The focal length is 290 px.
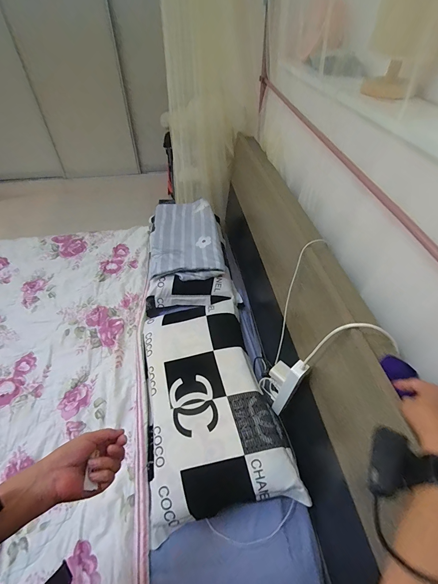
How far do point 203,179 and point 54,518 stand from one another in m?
1.426

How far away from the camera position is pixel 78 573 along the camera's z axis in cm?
61.8

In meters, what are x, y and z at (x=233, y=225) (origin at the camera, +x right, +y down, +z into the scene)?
(0.077, -0.358, 1.542)

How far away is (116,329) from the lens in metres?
1.075

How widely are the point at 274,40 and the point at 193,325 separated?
1.046 meters

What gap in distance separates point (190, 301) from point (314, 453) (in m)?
0.655

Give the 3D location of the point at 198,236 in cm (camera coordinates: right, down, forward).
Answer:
(-8.7, -24.2, 123.9)

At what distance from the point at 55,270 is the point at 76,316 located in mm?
313

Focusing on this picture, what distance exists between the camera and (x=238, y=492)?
686 millimetres

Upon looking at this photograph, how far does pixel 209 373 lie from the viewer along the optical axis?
860 millimetres

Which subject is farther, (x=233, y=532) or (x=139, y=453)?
(x=139, y=453)

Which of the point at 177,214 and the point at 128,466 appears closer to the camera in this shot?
the point at 128,466

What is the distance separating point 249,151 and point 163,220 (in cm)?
50.0

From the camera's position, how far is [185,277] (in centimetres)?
110.7

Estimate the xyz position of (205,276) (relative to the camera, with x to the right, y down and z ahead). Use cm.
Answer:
(-5.4, -6.0, 111.8)

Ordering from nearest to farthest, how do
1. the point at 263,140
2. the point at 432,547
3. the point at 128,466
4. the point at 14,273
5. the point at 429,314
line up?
the point at 432,547
the point at 429,314
the point at 128,466
the point at 263,140
the point at 14,273

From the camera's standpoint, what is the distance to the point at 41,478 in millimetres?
352

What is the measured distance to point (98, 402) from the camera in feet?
2.886

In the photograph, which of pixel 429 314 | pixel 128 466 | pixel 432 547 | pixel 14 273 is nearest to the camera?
pixel 432 547

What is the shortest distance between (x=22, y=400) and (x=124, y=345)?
0.339 meters

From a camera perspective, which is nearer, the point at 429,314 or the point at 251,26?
the point at 429,314

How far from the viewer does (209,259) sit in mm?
1114

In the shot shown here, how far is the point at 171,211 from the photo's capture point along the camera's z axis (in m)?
1.386
